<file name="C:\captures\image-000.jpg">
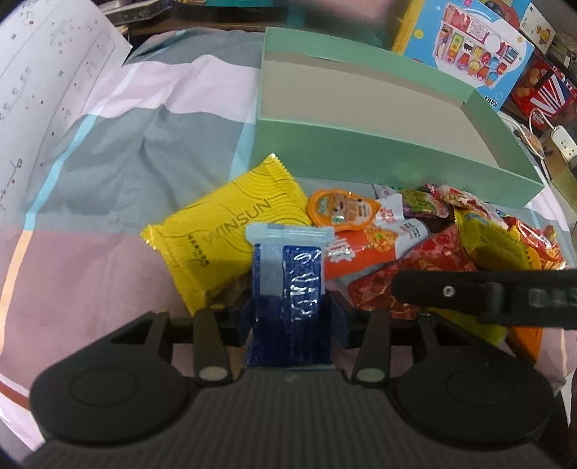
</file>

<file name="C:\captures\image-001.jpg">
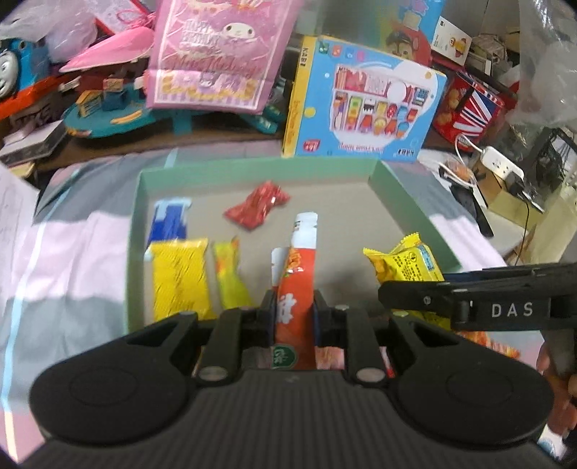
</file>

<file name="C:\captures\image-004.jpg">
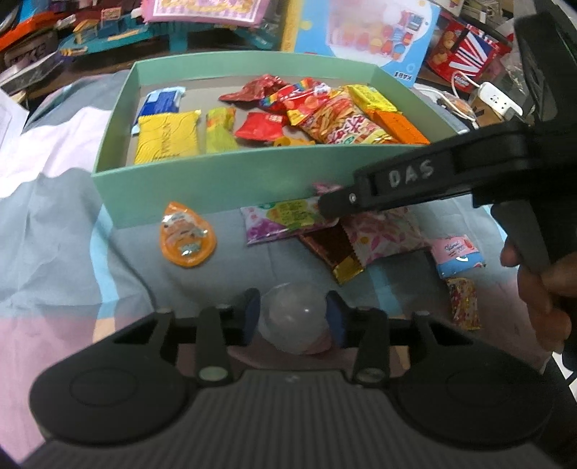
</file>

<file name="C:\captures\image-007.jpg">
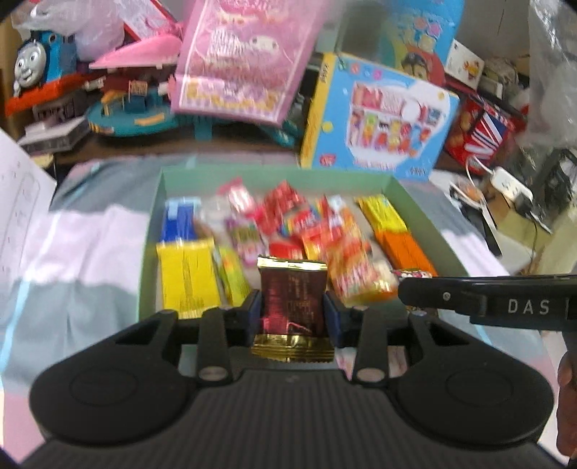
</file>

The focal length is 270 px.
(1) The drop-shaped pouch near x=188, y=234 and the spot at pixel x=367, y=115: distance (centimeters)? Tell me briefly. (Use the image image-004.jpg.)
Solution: Approximately 30.2cm.
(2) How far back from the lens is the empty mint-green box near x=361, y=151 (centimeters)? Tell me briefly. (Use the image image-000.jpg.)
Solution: Somewhere near 20.6cm.
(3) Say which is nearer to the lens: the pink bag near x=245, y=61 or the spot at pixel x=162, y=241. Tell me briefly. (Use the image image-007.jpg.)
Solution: The closer one is the spot at pixel x=162, y=241.
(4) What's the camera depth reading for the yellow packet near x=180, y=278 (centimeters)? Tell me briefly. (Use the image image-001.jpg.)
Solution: The yellow packet near x=180, y=278 sits about 26.3cm away.
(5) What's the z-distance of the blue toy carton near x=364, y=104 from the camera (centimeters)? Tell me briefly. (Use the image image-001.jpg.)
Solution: Estimated at 46.0cm.
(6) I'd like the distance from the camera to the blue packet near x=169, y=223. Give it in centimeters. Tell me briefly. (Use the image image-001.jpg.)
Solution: Depth: 31.8cm.
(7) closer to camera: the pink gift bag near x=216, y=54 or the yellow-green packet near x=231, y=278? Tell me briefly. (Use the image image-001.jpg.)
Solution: Looks like the yellow-green packet.
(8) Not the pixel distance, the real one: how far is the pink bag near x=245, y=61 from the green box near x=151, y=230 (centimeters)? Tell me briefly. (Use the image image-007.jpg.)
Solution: I get 29.9cm.
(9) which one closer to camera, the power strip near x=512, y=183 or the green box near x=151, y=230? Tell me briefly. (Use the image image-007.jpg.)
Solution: The nearer one is the green box.
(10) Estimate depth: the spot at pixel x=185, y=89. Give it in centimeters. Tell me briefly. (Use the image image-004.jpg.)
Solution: The camera is 32.1cm from the spot at pixel x=185, y=89.
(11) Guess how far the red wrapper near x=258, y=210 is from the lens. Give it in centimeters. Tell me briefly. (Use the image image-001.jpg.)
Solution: Roughly 35.9cm.
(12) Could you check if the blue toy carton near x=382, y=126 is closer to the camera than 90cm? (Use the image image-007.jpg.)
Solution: yes
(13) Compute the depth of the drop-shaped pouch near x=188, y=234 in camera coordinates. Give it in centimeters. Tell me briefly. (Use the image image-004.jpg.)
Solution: Somewhere near 17.2cm.
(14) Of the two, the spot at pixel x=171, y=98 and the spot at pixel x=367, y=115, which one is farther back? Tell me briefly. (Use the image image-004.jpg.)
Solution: It would be the spot at pixel x=367, y=115.
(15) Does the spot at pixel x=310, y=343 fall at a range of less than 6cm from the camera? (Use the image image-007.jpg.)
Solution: no
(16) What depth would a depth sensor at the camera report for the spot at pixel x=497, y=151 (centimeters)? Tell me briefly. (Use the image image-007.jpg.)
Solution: Close to 65.4cm.
